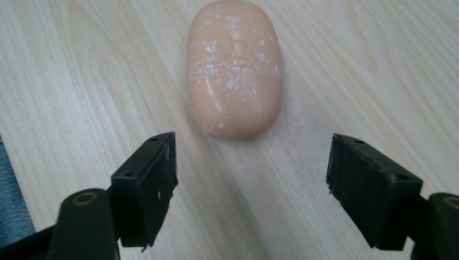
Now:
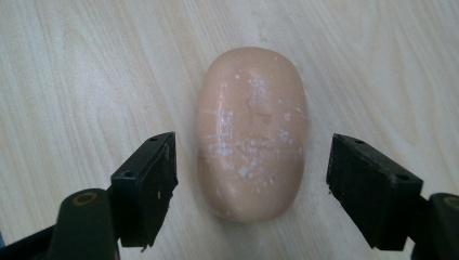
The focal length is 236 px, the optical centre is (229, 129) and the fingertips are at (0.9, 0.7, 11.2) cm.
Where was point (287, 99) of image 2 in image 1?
[260, 29]
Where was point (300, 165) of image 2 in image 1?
[278, 80]
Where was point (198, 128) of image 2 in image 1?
[189, 59]
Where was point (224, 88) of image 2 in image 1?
[208, 25]
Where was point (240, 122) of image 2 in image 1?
[223, 48]
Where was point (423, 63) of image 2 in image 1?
[372, 11]
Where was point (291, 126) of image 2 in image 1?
[266, 49]
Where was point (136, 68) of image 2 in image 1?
[133, 30]
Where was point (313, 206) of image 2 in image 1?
[297, 129]
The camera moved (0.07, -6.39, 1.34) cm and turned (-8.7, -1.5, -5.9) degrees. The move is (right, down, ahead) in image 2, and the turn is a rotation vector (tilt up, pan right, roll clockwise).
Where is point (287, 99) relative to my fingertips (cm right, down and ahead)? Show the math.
Same point in image 1: (260, 29)
Lens distortion: small
Without the rotation = (260, 29) rotated by (8.7, 1.5, 5.9) degrees = (282, -13)
Parallax in y = -13 − 99 = -112 px
Pixels from centre = -13 − 129 = -142 px
Depth = (focal length × move down − pixels from centre × move ahead) ÷ parallax = (236 × (-6.39) − (-142) × 1.34) ÷ (-112) = (-1508.04 − (-190.28)) ÷ (-112) = -1317.76 ÷ (-112) = 11.8 cm
Right of the camera = (x − centre x) × depth ÷ focal length = (287 − 229) × 11.8 ÷ 236 = 2.9 cm
Down from the camera = (y − centre y) × depth ÷ focal length = (99 − 129) × 11.8 ÷ 236 = -1.5 cm
From the fingertips = (right, down, depth) − fingertips = (2.9, -1.5, 11.8) − (0.9, 0.7, 11.2) = (2.0, -2.2, 0.6) cm
Is that point where the fingertips would close? no
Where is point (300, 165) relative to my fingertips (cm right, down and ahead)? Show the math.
Same point in image 1: (278, 80)
Lens distortion: small
Without the rotation = (278, 80) rotated by (8.7, 1.5, 5.9) degrees = (294, 47)
Parallax in y = 47 − 165 = -118 px
Pixels from centre = 47 − 129 = -82 px
Depth = (focal length × move down − pixels from centre × move ahead) ÷ parallax = (236 × (-6.39) − (-82) × 1.34) ÷ (-118) = (-1508.04 − (-109.88)) ÷ (-118) = -1398.16 ÷ (-118) = 11.8 cm
Right of the camera = (x − centre x) × depth ÷ focal length = (300 − 229) × 11.8 ÷ 236 = 3.6 cm
Down from the camera = (y − centre y) × depth ÷ focal length = (165 − 129) × 11.8 ÷ 236 = 1.8 cm
From the fingertips = (right, down, depth) − fingertips = (3.6, 1.8, 11.8) − (0.9, 0.7, 11.2) = (2.7, 1.1, 0.6) cm
Is that point where the fingertips would close? maybe
